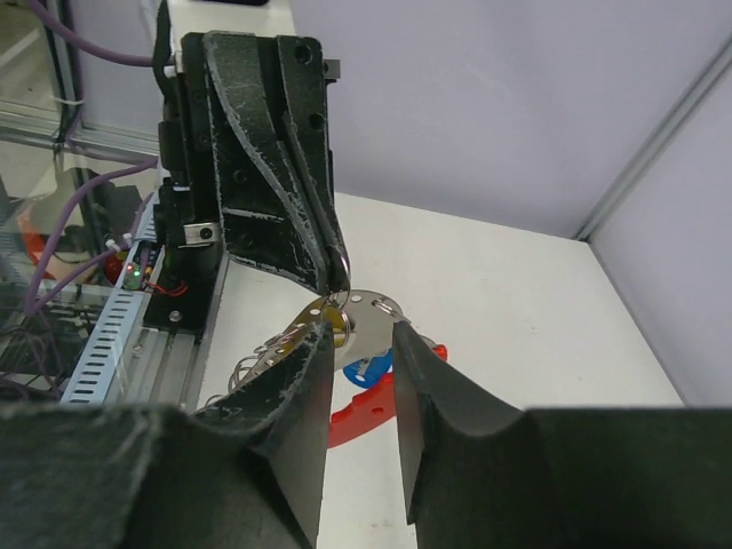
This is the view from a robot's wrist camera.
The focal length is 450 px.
Which sits in front relative to the camera, the point at x=554, y=367 or the point at x=644, y=312?

The nearer one is the point at x=554, y=367.

Which sits in front relative to the camera, the point at x=703, y=320 or the point at x=434, y=193?

The nearer one is the point at x=703, y=320.

Give me the depth of the point at x=540, y=275.

The point at x=540, y=275 sits about 80.9cm away.

